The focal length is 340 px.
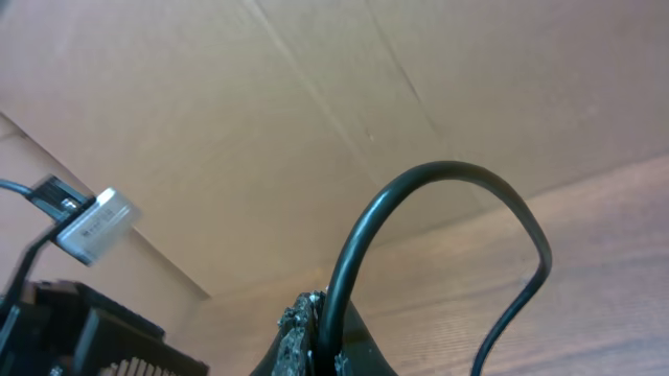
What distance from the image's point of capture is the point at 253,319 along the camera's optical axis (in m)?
0.811

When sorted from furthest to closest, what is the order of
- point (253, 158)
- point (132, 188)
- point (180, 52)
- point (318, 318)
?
point (132, 188) > point (253, 158) > point (180, 52) > point (318, 318)

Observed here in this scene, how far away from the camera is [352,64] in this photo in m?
0.505

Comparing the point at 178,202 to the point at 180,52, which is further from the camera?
the point at 178,202

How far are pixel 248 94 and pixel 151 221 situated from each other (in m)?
0.510

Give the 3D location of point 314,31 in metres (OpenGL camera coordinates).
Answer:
(-0.025, 0.224, -0.490)

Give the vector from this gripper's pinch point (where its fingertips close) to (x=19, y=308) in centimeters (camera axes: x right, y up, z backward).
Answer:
(-16.3, -2.9, -8.2)

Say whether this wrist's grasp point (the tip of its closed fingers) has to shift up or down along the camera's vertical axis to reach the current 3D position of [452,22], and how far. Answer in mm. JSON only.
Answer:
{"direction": "up", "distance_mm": 249}

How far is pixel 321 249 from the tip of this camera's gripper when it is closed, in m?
0.685

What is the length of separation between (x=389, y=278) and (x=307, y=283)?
0.753 ft

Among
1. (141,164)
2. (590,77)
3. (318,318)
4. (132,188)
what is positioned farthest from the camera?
(132,188)

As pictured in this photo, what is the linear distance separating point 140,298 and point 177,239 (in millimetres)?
209

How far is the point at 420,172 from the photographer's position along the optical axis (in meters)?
0.091

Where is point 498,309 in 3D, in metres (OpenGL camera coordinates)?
(0.222, -0.165, -0.449)

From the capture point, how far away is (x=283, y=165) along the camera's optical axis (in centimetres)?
65.5

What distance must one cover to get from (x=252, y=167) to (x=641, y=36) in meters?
0.612

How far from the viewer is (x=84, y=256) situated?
0.630 feet

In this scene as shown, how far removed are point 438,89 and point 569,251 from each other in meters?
0.282

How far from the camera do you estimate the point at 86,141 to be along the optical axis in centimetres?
75.7

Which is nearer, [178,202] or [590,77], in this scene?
[590,77]

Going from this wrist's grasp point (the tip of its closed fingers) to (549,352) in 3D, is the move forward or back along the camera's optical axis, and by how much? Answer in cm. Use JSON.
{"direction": "forward", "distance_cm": 28.1}

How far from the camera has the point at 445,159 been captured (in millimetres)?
561

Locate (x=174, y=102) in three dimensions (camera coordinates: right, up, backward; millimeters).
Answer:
(-294, 156, -631)

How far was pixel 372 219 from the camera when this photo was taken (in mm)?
81

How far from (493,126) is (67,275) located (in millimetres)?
988

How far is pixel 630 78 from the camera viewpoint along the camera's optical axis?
1.411ft

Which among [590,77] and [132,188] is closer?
[590,77]
